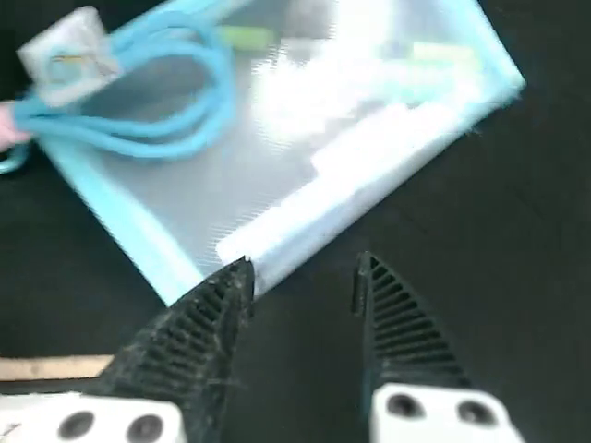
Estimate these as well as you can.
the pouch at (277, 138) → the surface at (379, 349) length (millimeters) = 148
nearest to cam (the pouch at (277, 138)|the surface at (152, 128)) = surface at (152, 128)
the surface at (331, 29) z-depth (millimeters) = 227
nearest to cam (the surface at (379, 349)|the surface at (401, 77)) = surface at (379, 349)
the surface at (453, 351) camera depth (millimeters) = 90
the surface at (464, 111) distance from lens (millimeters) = 244
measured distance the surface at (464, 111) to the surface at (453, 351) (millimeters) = 191
